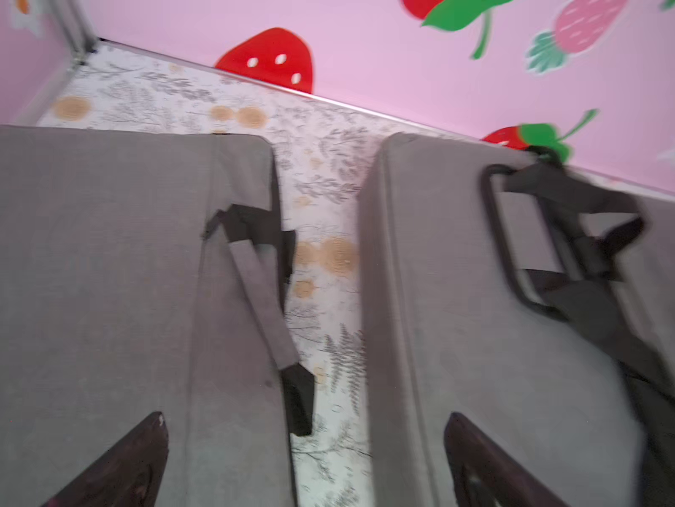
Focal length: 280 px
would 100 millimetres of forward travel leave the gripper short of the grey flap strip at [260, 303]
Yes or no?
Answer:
yes
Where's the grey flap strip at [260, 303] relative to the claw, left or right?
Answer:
left
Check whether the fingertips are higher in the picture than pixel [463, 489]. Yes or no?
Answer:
yes
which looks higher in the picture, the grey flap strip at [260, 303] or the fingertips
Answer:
the grey flap strip at [260, 303]
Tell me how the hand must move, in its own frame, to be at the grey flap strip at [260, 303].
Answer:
44 millimetres left / 48 millimetres down / 127 millimetres forward
